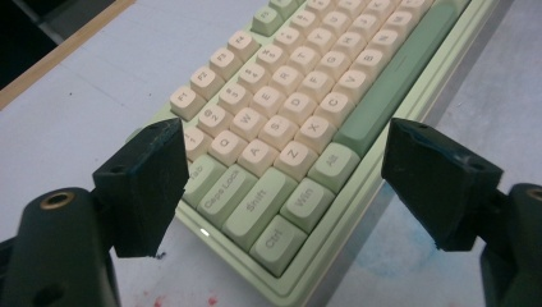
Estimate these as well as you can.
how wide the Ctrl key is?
1.7 cm

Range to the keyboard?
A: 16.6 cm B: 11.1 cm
A

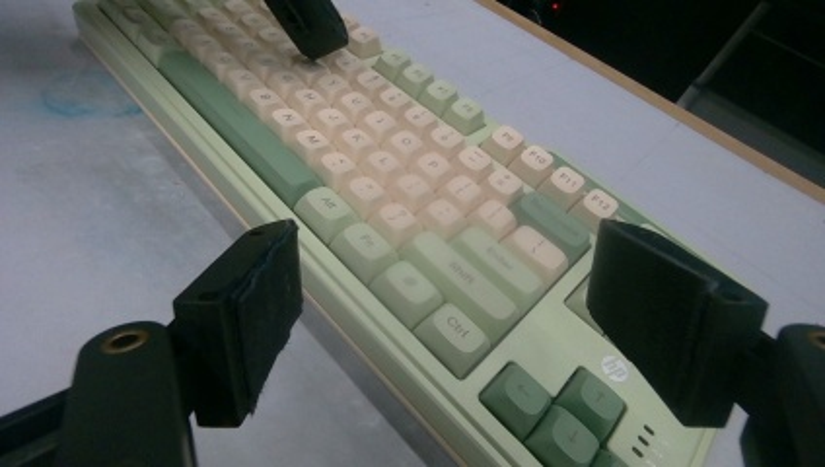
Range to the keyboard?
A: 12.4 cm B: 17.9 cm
B

